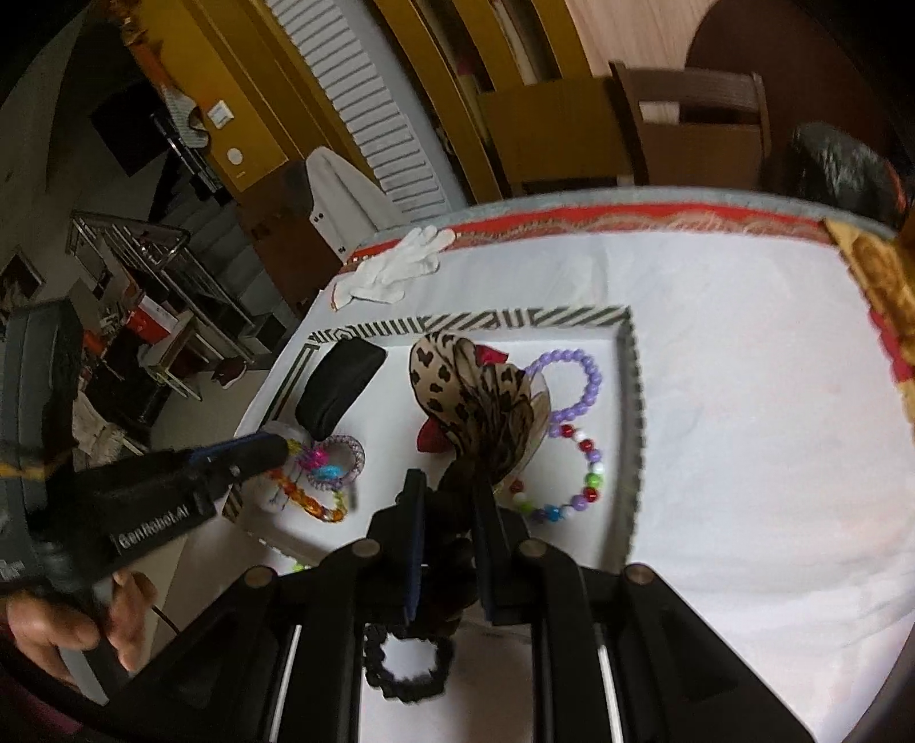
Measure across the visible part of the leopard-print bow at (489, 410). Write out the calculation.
Actual size: about 7.0 cm
Opposite edges: (412, 348), (536, 448)
Apparent size = sqrt((536 - 412)^2 + (448 - 348)^2) = 159 px
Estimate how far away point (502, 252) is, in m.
0.392
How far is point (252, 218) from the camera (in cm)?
91.3
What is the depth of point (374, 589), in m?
0.068
